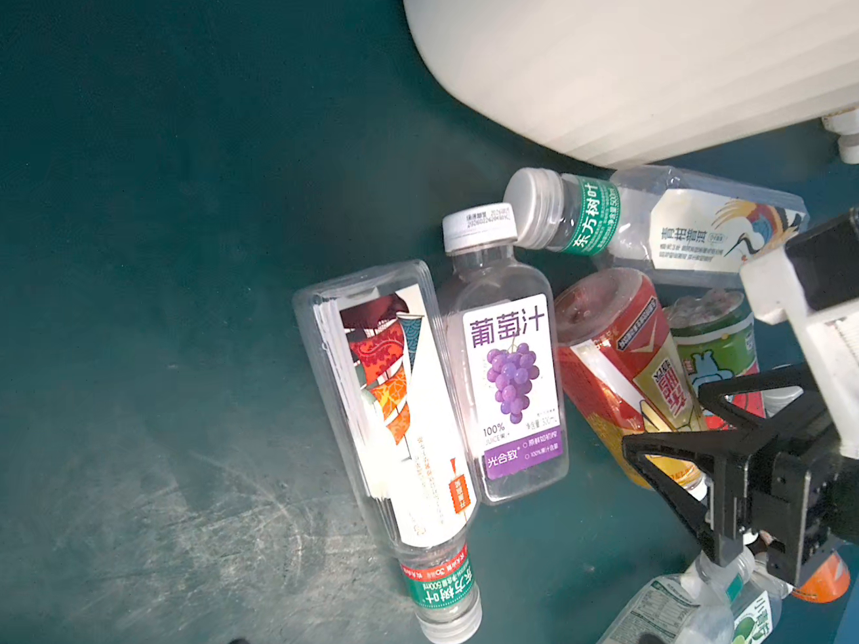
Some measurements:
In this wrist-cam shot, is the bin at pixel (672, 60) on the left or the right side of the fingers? I'm going with right.
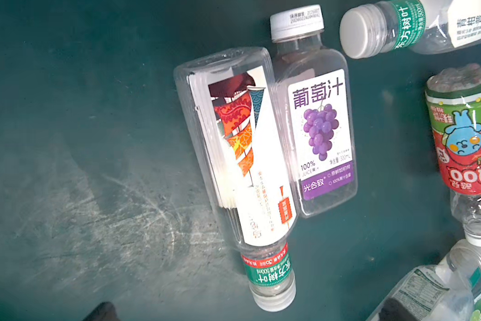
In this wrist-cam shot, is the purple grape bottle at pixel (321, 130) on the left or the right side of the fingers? I'm going with right.
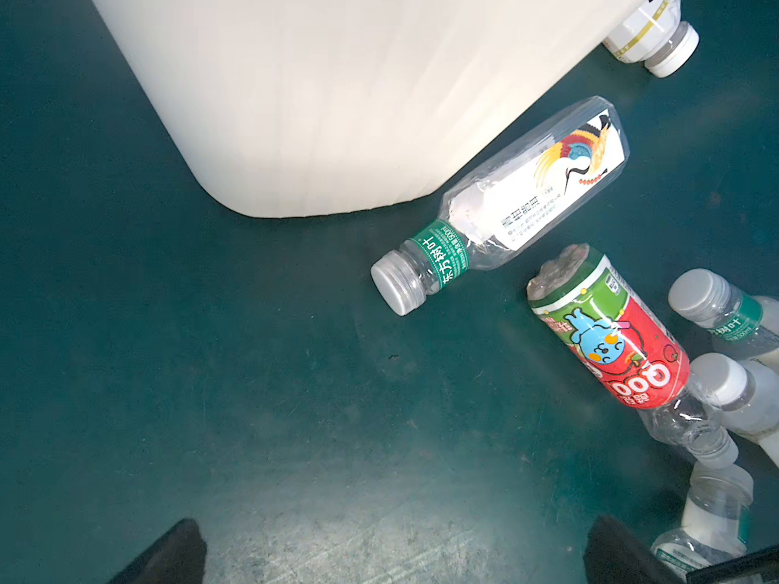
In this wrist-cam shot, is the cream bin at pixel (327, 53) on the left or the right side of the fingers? I'm going with left.
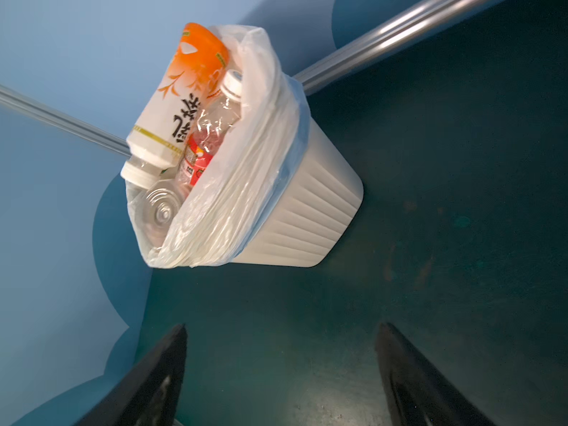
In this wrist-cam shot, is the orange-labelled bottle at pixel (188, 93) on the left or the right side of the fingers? I'm going with left.
